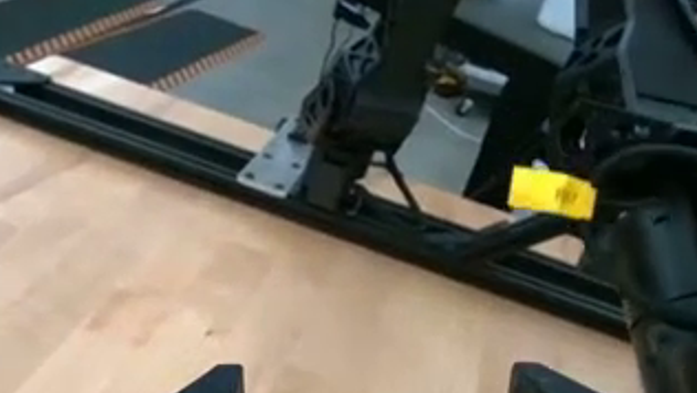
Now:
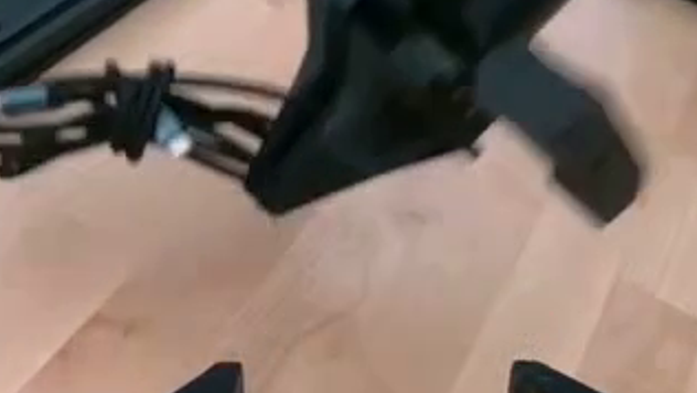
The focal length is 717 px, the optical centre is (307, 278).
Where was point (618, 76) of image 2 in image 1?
[151, 253]
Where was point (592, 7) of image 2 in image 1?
[139, 207]
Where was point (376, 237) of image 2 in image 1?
out of view
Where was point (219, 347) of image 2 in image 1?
out of view
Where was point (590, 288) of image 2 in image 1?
out of view
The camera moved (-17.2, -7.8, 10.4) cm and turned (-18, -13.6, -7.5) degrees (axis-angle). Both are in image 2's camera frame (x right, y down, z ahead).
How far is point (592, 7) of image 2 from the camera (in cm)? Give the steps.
In image 1: (139, 207)
Lens distortion: small
Without the rotation = (139, 207) rotated by (18, 13.6, 7.5) degrees = (333, -43)
Disparity in x = 333 - 592 = -259 px
Pixels from centre = 333 - 307 = 26 px
Depth = (focal length * move right - pixels from centre * move ahead) / disparity = (717 * (-17.2) - 26 * 10.4) / (-259) = (-12332.4 - 270.4) / (-259) = -12602.8 / (-259) = 48.7 cm
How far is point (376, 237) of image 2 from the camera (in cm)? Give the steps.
In image 1: out of view, so can't triangulate
Depth by eye: about 34.2 cm
